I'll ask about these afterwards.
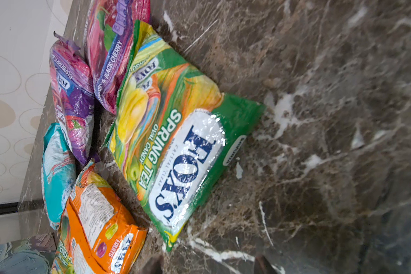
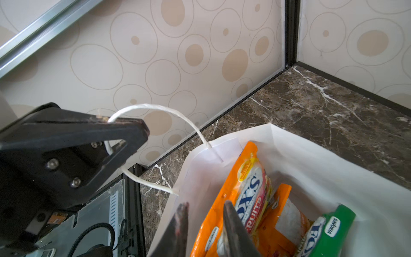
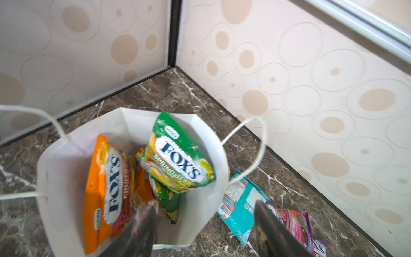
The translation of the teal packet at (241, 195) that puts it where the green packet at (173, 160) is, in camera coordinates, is 16.1 centimetres left, 14.4 centimetres up and 20.3 centimetres back.
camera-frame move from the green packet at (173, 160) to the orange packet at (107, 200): 8.2 centimetres left, 4.4 centimetres down and 3.5 centimetres back
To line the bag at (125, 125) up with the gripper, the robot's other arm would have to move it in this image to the right.
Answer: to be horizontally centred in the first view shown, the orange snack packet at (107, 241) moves right.
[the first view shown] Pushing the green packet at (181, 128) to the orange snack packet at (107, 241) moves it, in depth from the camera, farther
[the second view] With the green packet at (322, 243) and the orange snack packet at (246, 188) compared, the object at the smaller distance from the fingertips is the orange snack packet.
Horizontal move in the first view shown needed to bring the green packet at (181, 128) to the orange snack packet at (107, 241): left.
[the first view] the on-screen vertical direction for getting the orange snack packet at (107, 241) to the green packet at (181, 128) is up
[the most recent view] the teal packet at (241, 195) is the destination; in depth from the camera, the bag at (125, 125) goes farther
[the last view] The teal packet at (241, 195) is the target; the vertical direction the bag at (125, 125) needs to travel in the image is down.
